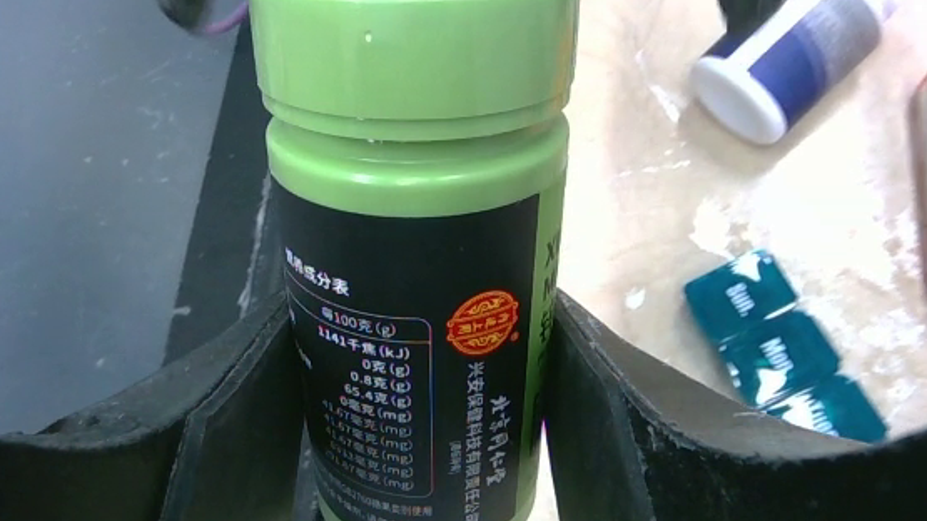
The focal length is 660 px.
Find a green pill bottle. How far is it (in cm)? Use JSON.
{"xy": [413, 74], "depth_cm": 8.3}
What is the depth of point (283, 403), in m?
0.114
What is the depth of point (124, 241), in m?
0.415
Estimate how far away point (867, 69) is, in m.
0.304
